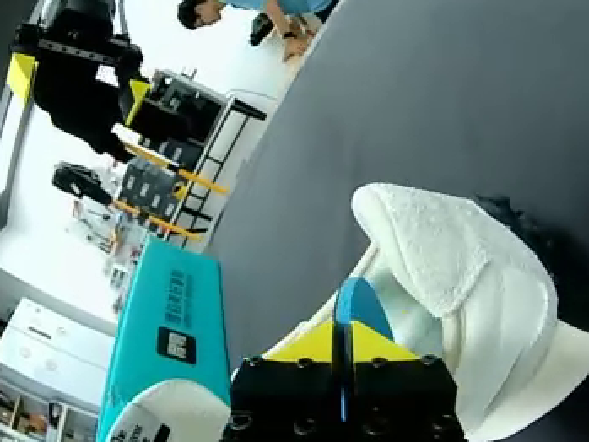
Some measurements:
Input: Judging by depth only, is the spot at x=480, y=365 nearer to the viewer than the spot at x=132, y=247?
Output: Yes
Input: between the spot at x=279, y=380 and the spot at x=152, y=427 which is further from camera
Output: The spot at x=152, y=427
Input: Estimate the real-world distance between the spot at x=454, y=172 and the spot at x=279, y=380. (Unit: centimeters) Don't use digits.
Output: Twenty-one centimetres
